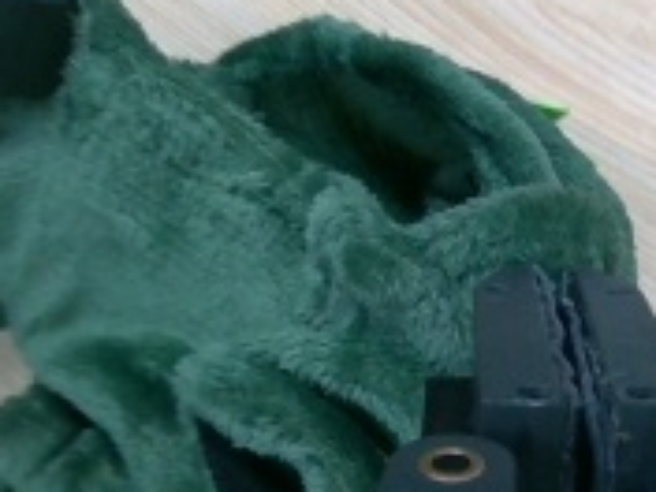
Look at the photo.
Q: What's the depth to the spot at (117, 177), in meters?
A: 0.163 m
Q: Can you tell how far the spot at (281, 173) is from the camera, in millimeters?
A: 135 mm
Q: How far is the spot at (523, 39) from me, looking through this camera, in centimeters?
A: 24.6 cm
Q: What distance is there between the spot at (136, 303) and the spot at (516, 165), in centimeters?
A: 8.1 cm
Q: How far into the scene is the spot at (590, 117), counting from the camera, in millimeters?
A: 220 mm
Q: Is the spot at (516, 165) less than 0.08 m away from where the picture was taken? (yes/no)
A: No
